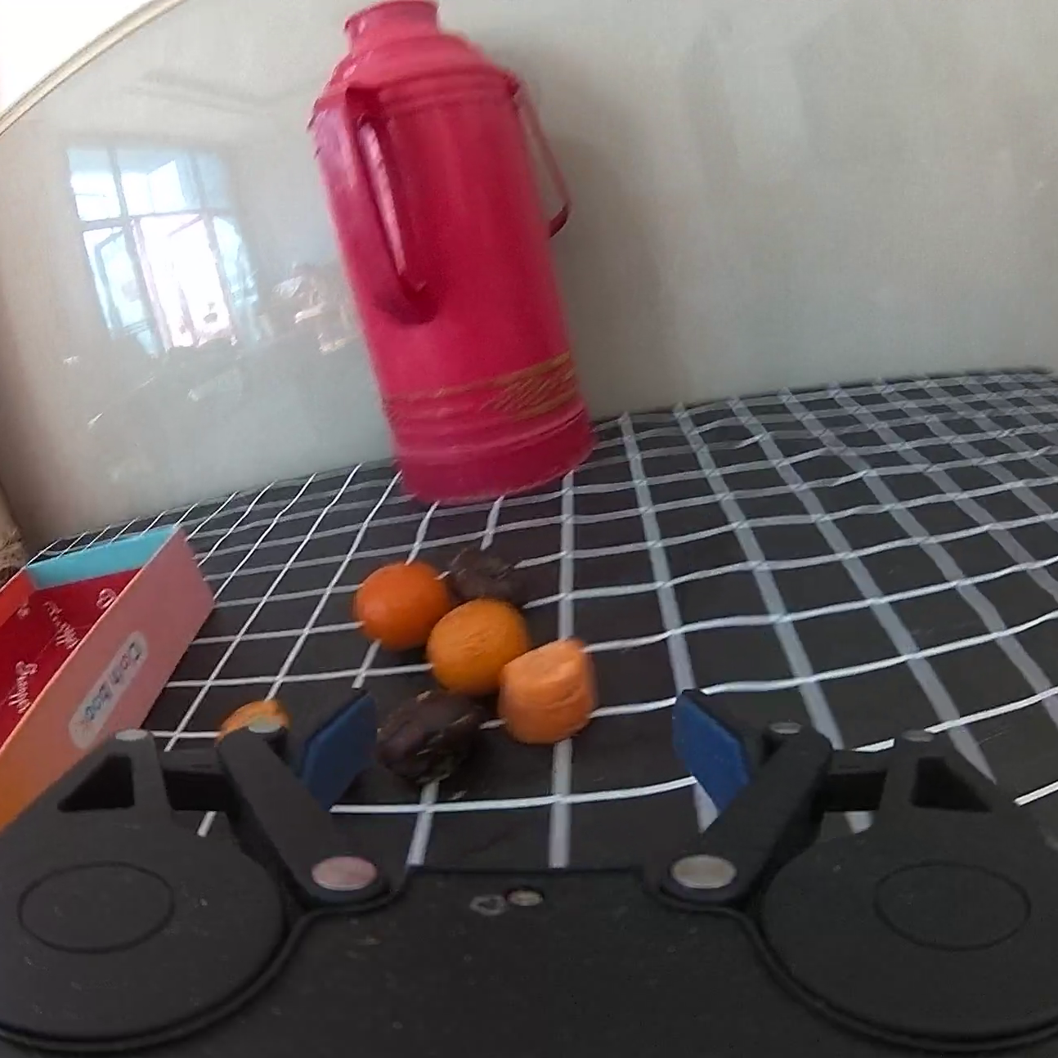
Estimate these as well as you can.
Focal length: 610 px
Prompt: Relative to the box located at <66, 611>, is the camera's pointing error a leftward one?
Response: No.

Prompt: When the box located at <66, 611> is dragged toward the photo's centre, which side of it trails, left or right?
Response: Left.

